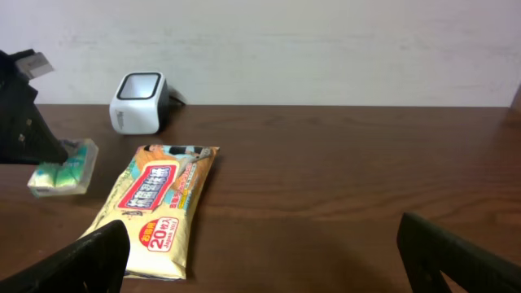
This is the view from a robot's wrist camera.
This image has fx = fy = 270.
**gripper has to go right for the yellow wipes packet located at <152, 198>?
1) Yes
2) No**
2)

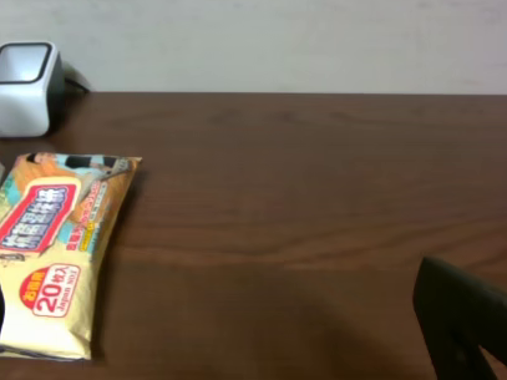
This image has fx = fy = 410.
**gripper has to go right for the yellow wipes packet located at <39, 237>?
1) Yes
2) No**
2)

